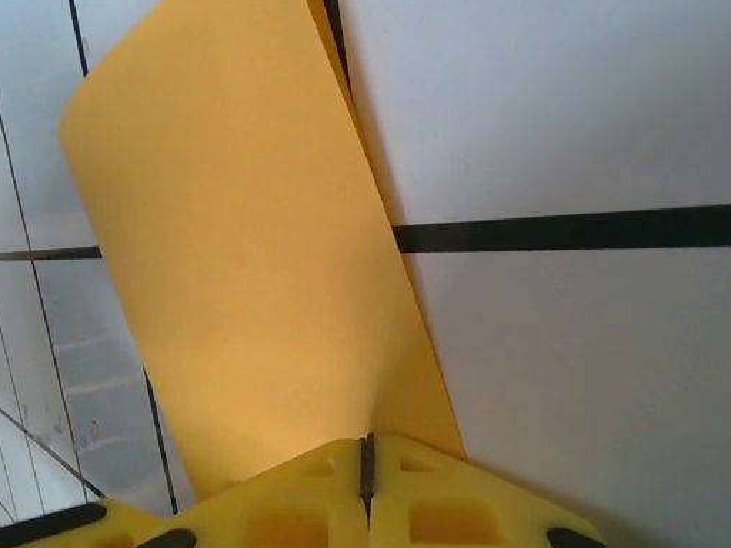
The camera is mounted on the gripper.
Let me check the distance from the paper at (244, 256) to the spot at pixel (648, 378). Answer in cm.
7.5 cm.
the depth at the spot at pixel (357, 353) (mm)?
94 mm.
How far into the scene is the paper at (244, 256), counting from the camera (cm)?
11.1 cm.
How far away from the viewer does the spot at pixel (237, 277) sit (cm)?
11.4 cm.
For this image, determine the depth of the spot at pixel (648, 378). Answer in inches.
2.4 in.
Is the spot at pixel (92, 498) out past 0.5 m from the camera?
Nope.
